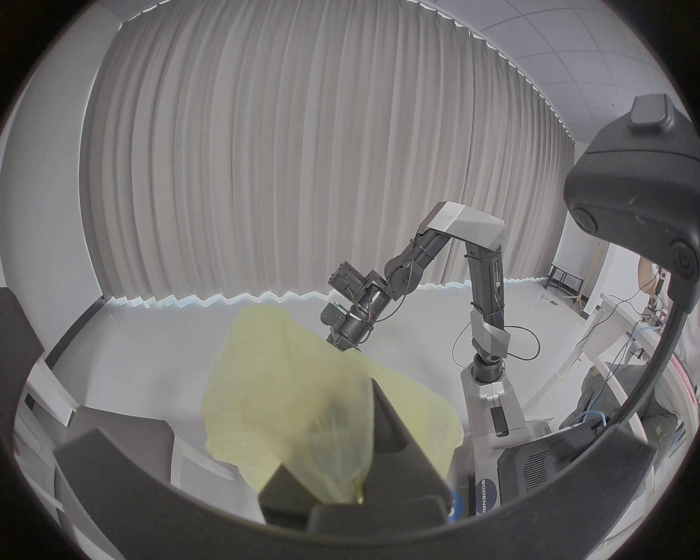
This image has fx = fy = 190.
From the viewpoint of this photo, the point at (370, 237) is 1.41 m away.
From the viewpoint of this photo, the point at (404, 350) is 1.10 m away.
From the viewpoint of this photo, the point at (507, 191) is 1.41 m away.
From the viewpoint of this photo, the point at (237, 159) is 0.98 m away.
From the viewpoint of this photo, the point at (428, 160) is 1.20 m away.
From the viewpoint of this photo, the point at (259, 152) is 1.03 m away.
